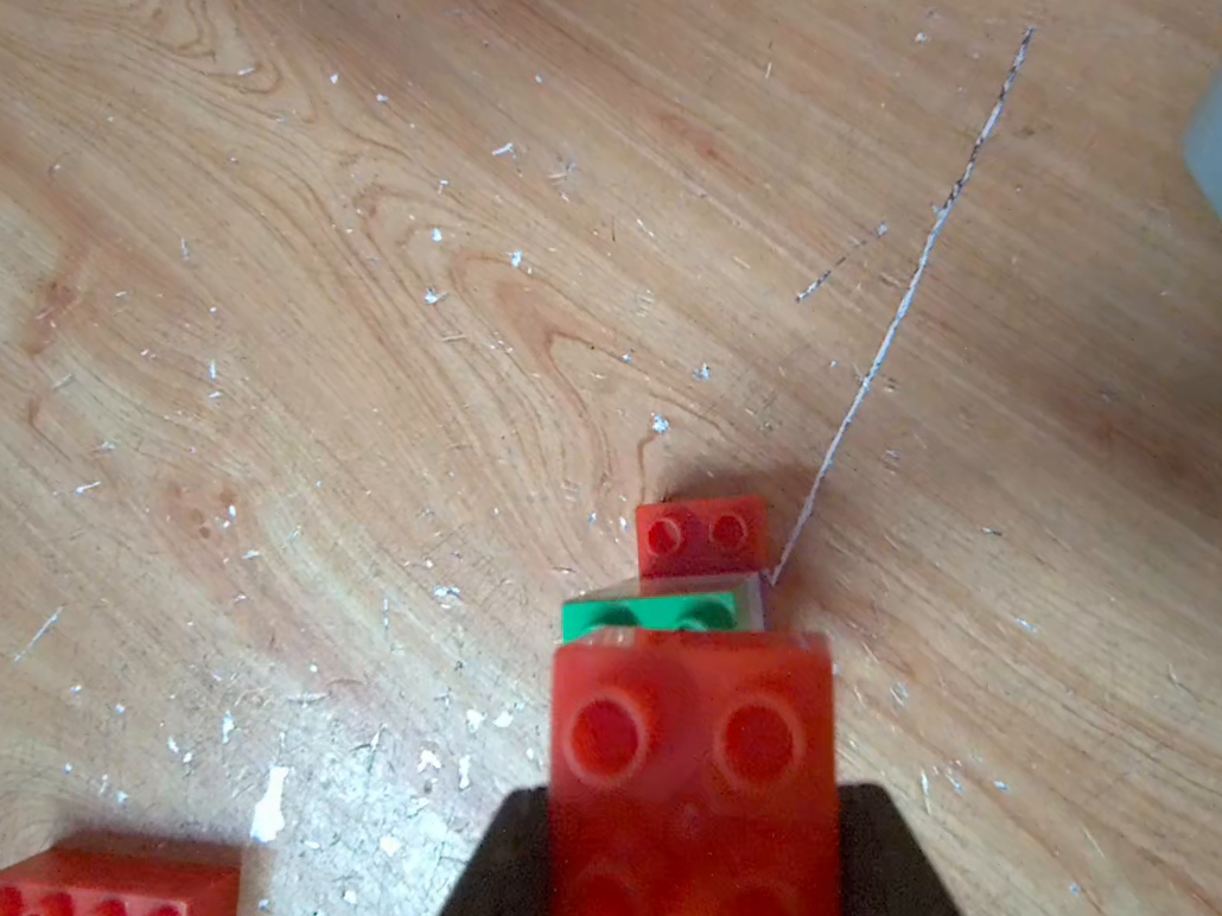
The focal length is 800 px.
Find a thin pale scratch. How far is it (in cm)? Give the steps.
Position in the image: (1000, 94)
Edge pixels: (772, 584), (1033, 26)
Size in the image = √((1033 - 772)² + (584 - 26)²) = 616 px
True size ≈ 16.2 cm
Depth = focal length · true size / size in the image = 800 · 16.2 / 616 = 21.0 cm
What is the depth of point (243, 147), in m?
0.263
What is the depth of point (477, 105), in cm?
25.0
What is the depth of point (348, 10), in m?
0.264
